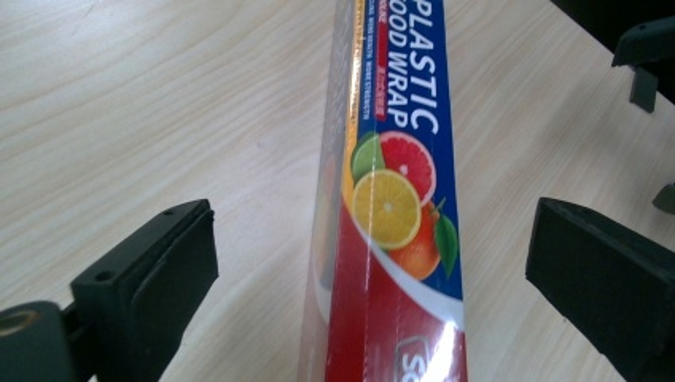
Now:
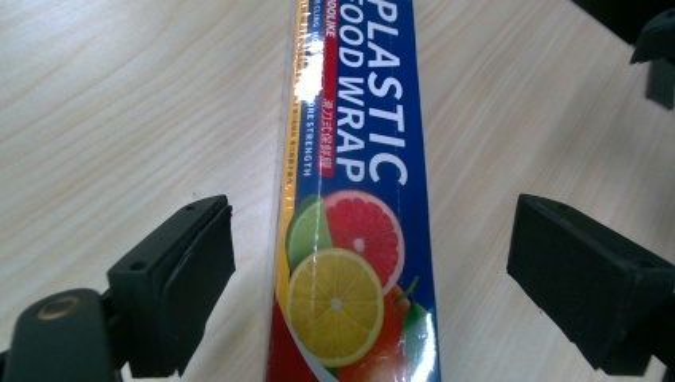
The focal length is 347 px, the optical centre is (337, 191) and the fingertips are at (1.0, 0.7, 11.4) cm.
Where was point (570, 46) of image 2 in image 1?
[568, 54]
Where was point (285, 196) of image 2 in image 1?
[350, 132]
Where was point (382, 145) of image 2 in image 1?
[420, 104]
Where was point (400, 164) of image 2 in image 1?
[433, 119]
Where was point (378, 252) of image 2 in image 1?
[417, 176]
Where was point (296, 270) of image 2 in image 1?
[359, 182]
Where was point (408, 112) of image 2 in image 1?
[439, 82]
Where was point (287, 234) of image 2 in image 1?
[351, 157]
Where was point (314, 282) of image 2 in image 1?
[372, 191]
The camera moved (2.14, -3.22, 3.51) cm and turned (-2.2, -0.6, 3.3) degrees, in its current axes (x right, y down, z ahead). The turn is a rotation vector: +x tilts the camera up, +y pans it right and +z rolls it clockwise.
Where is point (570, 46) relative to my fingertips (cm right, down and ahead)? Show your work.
Same point in image 1: (568, 54)
Lens distortion: small
Corrected for the turn = (568, 54) rotated by (2.2, 0.6, -3.3) degrees = (568, 24)
Disparity in y = 24 - 46 = -22 px
Pixels from centre = 24 - 191 = -167 px
Depth = (focal length · move down - pixels from centre · move ahead) / disparity = (347 · (-3.22) - (-167) · 3.51) / (-22) = (-1117.34 - (-586.17)) / (-22) = -531.17 / (-22) = 24.1 cm
Right of the camera ≈ 16.4 cm
Down from the camera ≈ -10.1 cm
From the fingertips = (right, down, depth) - fingertips = (16.4, -10.1, 24.1) - (1.0, 0.7, 11.4) = (15.4, -10.8, 12.7) cm
If I closed now, would that point be between the fingertips? no
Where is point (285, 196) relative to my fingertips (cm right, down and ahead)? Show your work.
Same point in image 1: (350, 132)
Lens distortion: small
Corrected for the turn = (350, 132) rotated by (2.2, 0.6, -3.3) degrees = (350, 117)
Disparity in y = 117 - 196 = -79 px
Pixels from centre = 117 - 191 = -74 px
Depth = (focal length · move down - pixels from centre · move ahead) / disparity = (347 · (-3.22) - (-74) · 3.51) / (-79) = (-1117.34 - (-259.74)) / (-79) = -857.6 / (-79) = 10.9 cm
Right of the camera = (x - centre x) · depth / focal length = (285 - 337) · 10.9 / 347 = -1.6 cm
Down from the camera = (y - centre y) · depth / focal length = (196 - 191) · 10.9 / 347 = 0.2 cm
From the fingertips = (right, down, depth) - fingertips = (-1.6, 0.2, 10.9) - (1.0, 0.7, 11.4) = (-2.6, -0.5, -0.5) cm
If I closed now, would that point be between the fingertips? maybe
